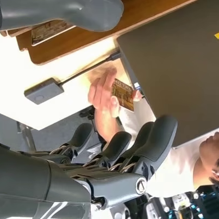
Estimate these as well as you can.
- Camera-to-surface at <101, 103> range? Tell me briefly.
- Roughly 54.3cm.
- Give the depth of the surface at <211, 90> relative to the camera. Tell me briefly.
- The depth is 32.1cm.
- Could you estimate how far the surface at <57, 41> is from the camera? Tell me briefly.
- Roughly 24.6cm from the viewpoint.
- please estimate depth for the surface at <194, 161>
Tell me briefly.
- Estimated at 86.3cm.
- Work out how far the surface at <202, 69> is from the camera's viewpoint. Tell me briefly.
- It's 34.8cm away.
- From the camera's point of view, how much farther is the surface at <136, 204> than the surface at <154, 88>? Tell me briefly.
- The surface at <136, 204> is farther by 159.9cm.
